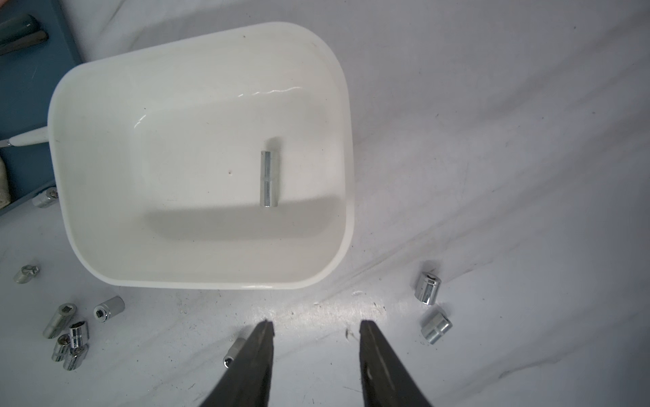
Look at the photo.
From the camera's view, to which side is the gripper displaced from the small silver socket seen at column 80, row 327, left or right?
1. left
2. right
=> 2
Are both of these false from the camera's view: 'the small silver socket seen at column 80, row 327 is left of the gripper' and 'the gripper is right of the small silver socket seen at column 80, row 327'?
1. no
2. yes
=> 1
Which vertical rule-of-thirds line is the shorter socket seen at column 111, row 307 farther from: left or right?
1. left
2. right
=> 2
